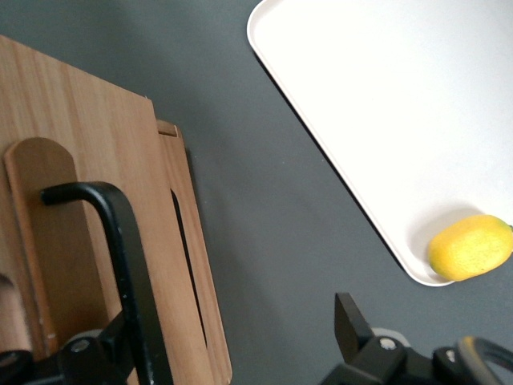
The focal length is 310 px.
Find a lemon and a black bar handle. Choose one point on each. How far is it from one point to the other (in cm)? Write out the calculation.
Lemon: at (474, 245), depth ≈ 29.5 cm
Black bar handle: at (111, 204), depth ≈ 11.6 cm
Gap in the image plane ≈ 26.7 cm
Depth gap = 29.5 - 11.6 = 17.9 cm
Distance = √(gap in the image plane² + depth gap²) = √(26.7² + 17.9²) = 32.1 cm
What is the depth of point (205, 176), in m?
0.402
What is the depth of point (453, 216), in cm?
33.7
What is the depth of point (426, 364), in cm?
9.3
